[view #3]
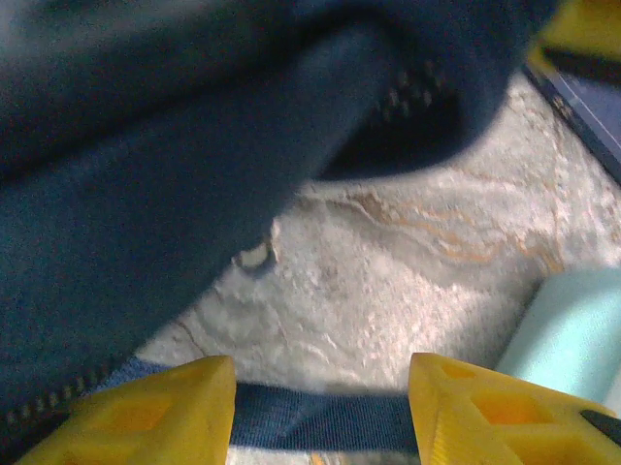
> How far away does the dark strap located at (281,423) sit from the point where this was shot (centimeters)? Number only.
16.8
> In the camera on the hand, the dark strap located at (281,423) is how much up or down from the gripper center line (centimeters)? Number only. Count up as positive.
-7.8
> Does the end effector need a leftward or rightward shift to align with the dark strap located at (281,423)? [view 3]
left
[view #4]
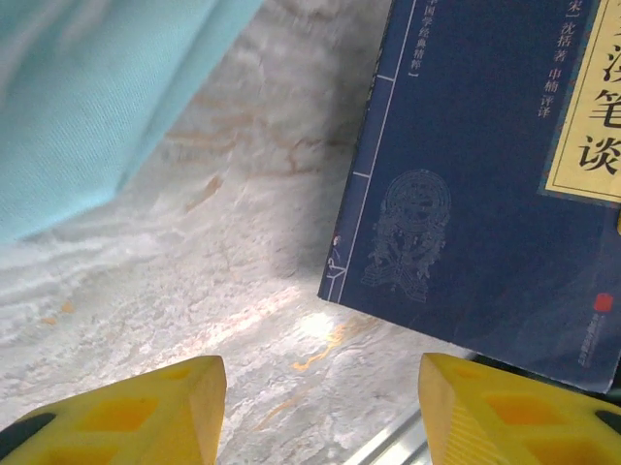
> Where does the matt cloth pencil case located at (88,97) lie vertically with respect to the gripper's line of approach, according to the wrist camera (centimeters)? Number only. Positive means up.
6.0
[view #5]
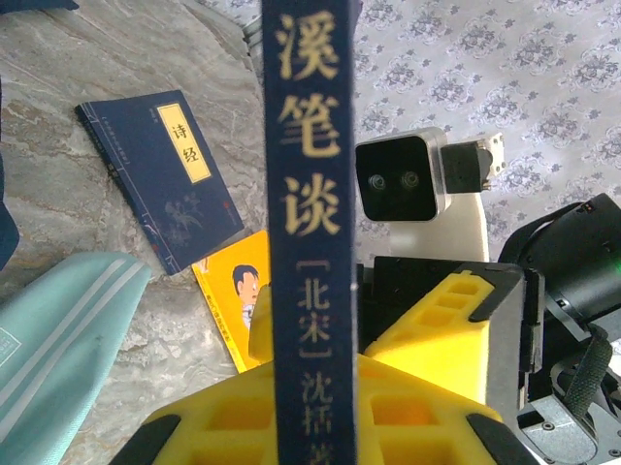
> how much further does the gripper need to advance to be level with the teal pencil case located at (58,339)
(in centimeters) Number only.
11.9
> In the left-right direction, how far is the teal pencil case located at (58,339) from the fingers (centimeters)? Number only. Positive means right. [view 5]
-16.7
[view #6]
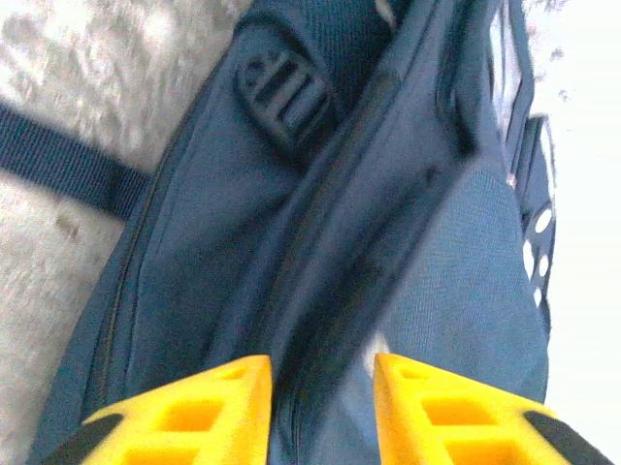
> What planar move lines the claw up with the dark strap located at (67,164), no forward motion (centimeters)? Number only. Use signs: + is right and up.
-9.5, 3.2
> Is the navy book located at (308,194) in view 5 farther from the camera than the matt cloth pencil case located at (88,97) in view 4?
No
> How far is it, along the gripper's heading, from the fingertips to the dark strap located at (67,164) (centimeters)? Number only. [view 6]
7.1
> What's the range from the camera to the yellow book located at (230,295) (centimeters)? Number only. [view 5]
45.2
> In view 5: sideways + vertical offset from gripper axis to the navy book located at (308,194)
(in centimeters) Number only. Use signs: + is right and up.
-0.1, 5.6
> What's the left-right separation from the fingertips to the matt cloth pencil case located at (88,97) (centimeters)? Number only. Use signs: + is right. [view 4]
-6.1
